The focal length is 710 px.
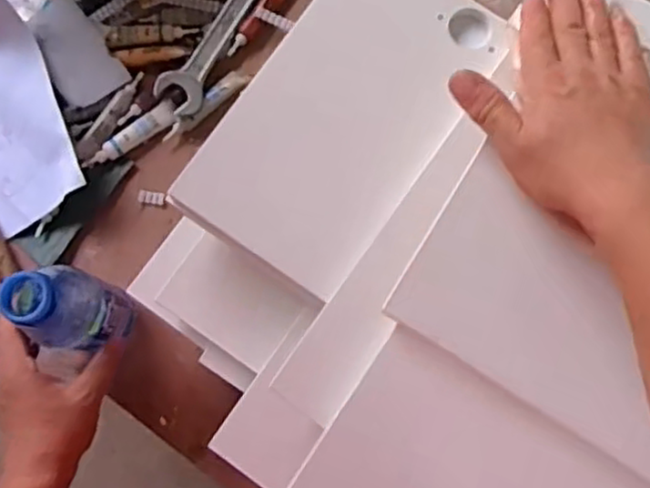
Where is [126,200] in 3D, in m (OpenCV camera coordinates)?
(-0.204, -0.045, 0.724)

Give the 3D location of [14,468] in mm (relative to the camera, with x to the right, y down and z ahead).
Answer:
(-235, 169, 539)

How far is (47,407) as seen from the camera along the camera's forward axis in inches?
21.63

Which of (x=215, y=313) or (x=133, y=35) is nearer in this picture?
(x=215, y=313)

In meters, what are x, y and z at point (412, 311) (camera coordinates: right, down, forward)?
(0.058, 0.044, 0.465)

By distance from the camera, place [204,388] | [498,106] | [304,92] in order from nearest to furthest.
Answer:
1. [498,106]
2. [304,92]
3. [204,388]

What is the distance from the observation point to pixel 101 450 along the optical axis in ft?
4.704

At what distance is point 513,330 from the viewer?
1.522 ft

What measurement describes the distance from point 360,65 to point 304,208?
0.122 meters

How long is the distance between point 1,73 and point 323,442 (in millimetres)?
524

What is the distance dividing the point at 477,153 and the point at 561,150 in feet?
0.215

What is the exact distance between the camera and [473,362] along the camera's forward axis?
1.535 feet

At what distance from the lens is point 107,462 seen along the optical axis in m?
1.430

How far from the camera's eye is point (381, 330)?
47.5cm

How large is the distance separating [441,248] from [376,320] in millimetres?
66

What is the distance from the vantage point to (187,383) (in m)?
0.701

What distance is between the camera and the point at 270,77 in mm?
547

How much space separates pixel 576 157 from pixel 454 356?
0.491ft

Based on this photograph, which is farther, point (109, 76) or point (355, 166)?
point (109, 76)

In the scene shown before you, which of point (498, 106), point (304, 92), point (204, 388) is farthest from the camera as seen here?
point (204, 388)

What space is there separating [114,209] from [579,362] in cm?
47.7

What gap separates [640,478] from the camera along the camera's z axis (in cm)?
43.5

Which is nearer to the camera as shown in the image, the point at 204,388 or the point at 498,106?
the point at 498,106
